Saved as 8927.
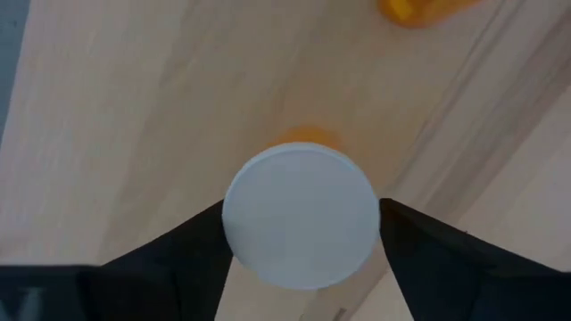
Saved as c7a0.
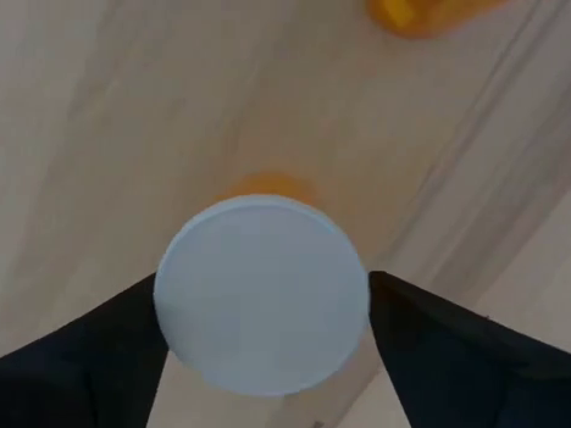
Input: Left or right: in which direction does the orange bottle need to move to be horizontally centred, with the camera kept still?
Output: left
